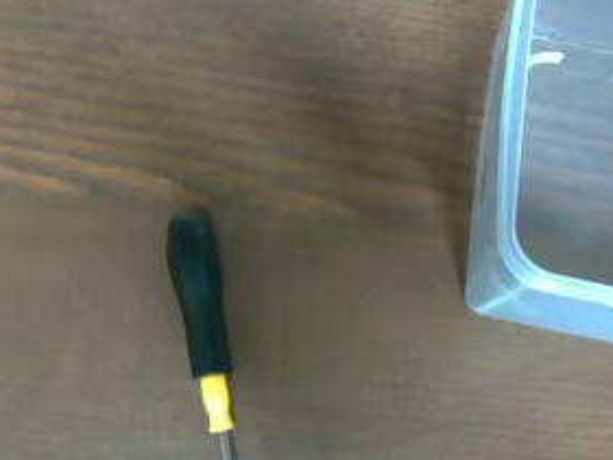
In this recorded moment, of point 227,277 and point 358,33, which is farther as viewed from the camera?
point 358,33

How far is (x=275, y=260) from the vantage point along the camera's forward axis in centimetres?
34.0

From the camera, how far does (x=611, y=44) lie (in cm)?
38.0

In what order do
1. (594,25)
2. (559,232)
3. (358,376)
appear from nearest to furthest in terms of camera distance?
(358,376)
(559,232)
(594,25)

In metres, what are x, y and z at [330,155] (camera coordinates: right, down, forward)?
(0.012, -0.037, 0.360)

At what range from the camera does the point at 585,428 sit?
319 millimetres

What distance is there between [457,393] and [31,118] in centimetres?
24.7

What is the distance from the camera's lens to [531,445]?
31.6cm

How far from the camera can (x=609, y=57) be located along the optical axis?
380 mm

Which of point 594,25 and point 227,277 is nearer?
point 227,277

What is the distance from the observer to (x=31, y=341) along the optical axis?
0.323 meters

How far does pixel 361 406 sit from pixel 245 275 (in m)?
0.081

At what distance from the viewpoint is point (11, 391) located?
31.6 cm

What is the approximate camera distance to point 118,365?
0.321 m

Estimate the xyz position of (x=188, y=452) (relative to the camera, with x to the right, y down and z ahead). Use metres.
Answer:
(-0.051, 0.098, 0.310)

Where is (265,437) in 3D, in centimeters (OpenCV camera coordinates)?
(-1.8, 9.2, 31.3)

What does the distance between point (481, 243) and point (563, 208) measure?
0.060 meters

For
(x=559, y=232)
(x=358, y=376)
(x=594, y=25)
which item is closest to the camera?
(x=358, y=376)

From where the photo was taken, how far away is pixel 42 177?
0.349m

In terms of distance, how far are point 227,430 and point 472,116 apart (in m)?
0.200

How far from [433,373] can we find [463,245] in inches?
2.58

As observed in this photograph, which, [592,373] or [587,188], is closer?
[592,373]

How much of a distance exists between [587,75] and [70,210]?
27.6cm
